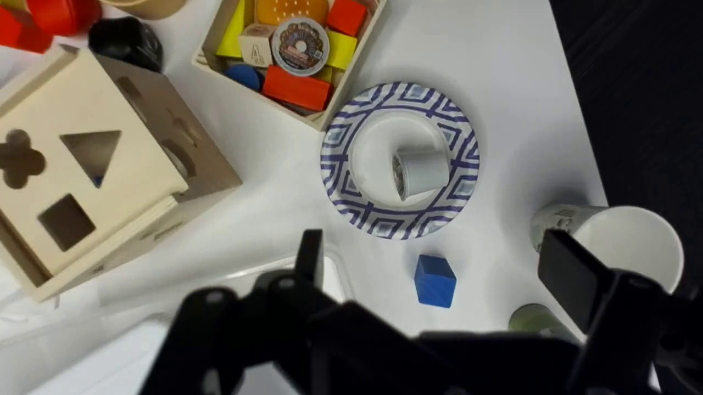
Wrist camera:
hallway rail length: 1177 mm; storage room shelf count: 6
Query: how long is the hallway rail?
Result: the hallway rail is 1177 mm long.
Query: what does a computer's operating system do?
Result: it manages the hardware and lets other programs run on the computer.
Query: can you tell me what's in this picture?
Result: a robot gripper is over a white table with a patterned plate, a wooden shape sorter box, a tray of colorful blocks, a white cup and some other small items.
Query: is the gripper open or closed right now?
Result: it's open
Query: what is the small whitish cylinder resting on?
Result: the patterned plate
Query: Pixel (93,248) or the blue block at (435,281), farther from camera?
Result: blue block at (435,281)
